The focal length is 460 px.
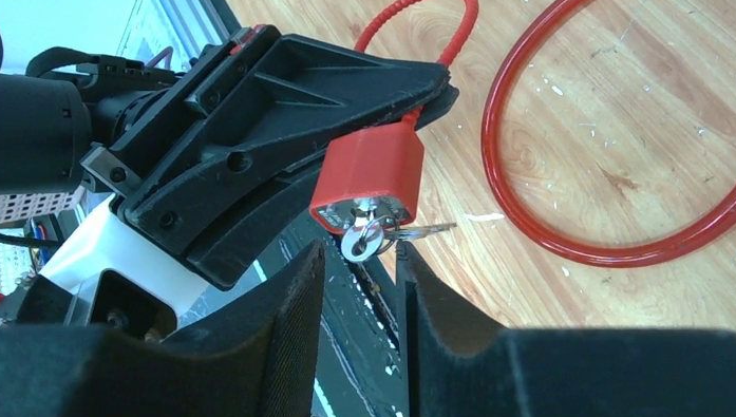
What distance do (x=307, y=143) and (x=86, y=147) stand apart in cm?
12.1

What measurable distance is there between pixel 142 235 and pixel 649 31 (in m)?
0.30

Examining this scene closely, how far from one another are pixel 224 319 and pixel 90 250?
0.12m

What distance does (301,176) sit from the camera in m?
0.18

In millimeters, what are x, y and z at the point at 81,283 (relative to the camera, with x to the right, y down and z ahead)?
(-108, 28, 174)

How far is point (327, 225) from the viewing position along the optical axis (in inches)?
6.12

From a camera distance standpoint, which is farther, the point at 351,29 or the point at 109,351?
the point at 351,29

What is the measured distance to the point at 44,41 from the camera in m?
0.67

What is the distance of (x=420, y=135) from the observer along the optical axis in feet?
1.25

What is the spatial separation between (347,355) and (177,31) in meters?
0.49

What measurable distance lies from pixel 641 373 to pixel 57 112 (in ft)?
0.80

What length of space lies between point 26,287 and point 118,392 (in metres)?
0.16

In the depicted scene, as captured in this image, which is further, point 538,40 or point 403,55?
point 403,55

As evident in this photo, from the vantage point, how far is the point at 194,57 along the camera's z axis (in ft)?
1.79

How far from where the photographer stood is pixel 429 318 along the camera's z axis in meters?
0.08

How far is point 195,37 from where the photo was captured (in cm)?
59.4

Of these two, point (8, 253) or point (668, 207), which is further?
point (8, 253)

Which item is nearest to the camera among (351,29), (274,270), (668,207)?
(668,207)

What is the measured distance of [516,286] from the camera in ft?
1.11

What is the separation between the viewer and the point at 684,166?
262 mm

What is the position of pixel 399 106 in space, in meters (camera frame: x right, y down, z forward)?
(0.011, -0.037, 0.160)

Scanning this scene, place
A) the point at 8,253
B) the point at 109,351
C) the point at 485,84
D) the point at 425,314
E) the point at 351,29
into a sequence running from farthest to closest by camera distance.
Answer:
the point at 8,253
the point at 351,29
the point at 485,84
the point at 425,314
the point at 109,351

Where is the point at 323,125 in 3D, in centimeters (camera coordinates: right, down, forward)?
(-1.6, -3.0, 16.5)
